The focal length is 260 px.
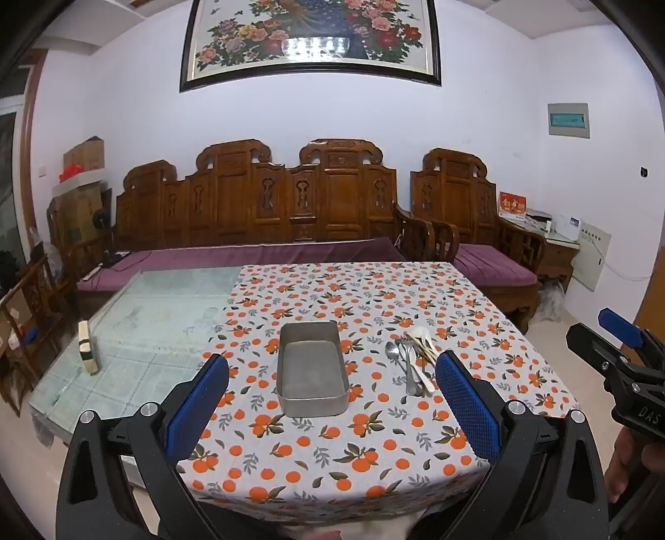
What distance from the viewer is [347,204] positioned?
1543 millimetres

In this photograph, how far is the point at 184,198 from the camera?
146.9 centimetres

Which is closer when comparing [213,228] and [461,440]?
[461,440]

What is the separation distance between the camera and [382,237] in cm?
159.5

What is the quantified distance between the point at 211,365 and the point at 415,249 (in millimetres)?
1238

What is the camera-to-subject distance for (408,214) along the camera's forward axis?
53.65 inches

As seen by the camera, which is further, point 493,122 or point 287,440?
point 493,122

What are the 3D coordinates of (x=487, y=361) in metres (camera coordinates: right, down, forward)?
(0.361, 0.182, 0.494)

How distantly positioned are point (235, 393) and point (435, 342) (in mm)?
460

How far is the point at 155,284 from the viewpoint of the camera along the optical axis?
0.82 meters

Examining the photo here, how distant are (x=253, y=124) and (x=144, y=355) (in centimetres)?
148.9

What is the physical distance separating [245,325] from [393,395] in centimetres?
40.3

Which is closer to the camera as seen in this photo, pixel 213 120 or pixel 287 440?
pixel 287 440

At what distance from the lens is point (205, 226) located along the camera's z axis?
59.79 inches

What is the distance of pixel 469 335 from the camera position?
1.916 ft

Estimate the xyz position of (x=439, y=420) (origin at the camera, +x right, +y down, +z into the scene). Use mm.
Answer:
(190, 243, 375)

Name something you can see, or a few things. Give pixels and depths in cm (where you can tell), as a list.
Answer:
- wooden bench [258, 200]: 150.8 cm
- metal tray [313, 405]: 37.7 cm
- small block [88, 347]
- table [137, 332]: 56.6 cm
- orange-print cloth [374, 291]: 78.7 cm

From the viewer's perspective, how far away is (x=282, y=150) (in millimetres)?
1459
